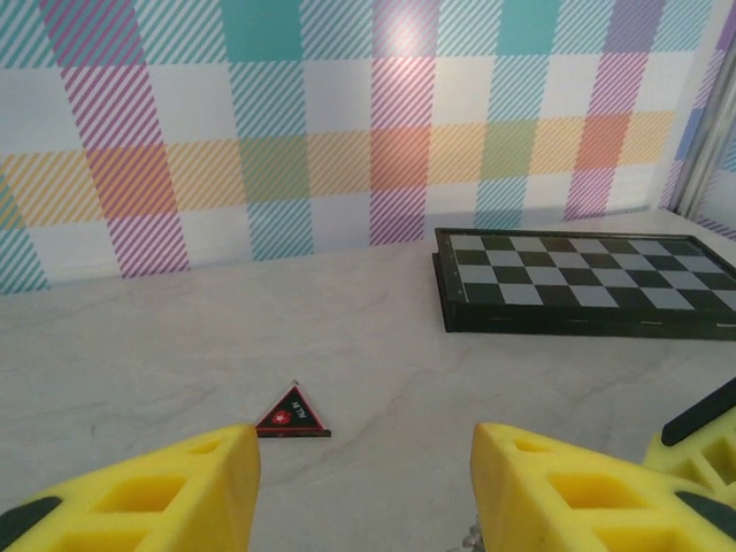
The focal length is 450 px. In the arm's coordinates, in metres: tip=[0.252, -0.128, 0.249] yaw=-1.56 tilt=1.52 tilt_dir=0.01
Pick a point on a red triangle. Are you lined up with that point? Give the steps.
Red triangle: pixel (292, 416)
Spot straight below the gripper: below the image
Error right in the image ≈ -0.054 m
Error up in the image ≈ 0.217 m
Image right, in the arm's axes = (cos(yaw), sin(yaw)) = (cos(-1.56), sin(-1.56)) = (0.011, -1.000)
Image up, in the arm's axes = (-sin(yaw), cos(yaw)) = (1.000, 0.011)
Move = error right * image right + error up * image up = -0.054 * (0.011, -1.000) + 0.217 * (1.000, 0.011) = (0.216, 0.056) m
New position = tip + move = (0.252, -0.128) + (0.216, 0.056) = (0.468, -0.072) m
Distance to move = sqrt(0.216^2 + 0.056^2) = 0.223 m
Lined up (within 0.02 m)? 0.223 >= 0.02, so no
